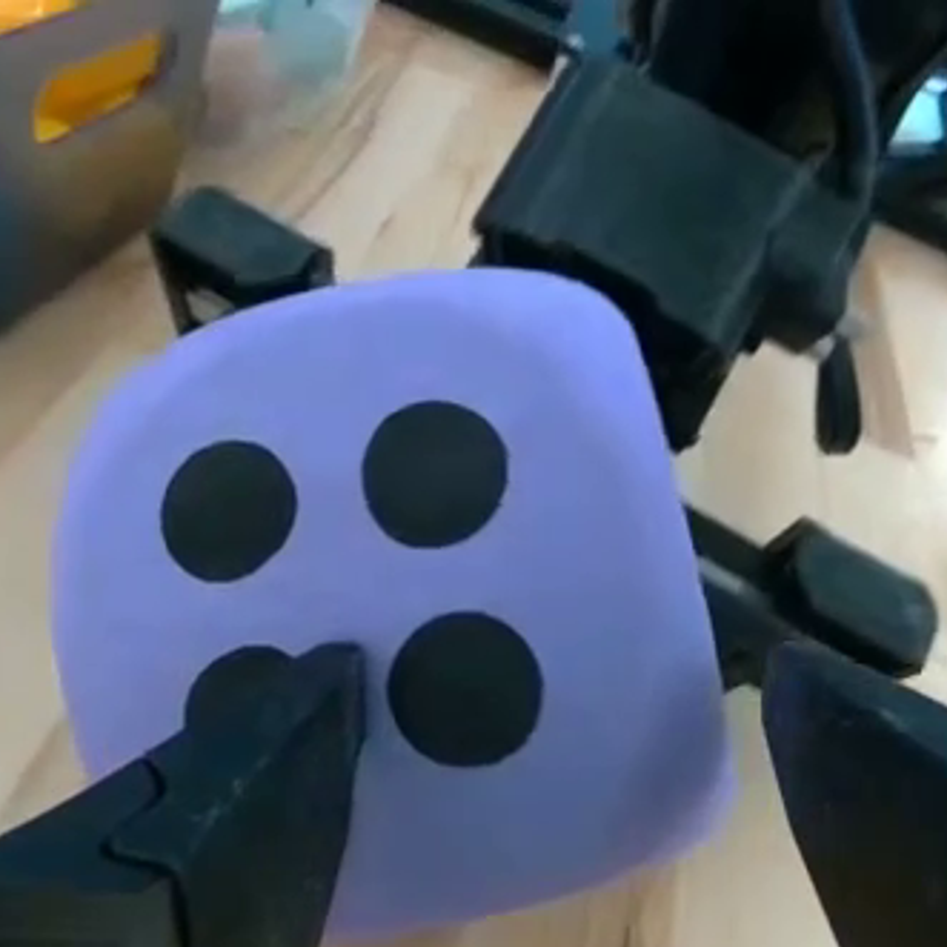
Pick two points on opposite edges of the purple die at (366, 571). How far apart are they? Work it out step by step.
Real size ~ 7.8 cm
Opposite edges: (303, 294), (447, 921)
Size in the image = sqrt((447 - 303)**2 + (921 - 294)**2) = 643 px
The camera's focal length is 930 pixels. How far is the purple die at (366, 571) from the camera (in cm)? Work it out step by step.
Distance from the camera = focal length * real size / size in the image = 930 * 7.8 / 643 = 11.3 cm
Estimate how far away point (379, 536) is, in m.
0.112
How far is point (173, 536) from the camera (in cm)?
11.5
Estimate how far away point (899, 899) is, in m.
0.079
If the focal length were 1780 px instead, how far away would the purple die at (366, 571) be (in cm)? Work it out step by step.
Distance from the camera = focal length * real size / size in the image = 1780 * 7.8 / 643 = 21.6 cm
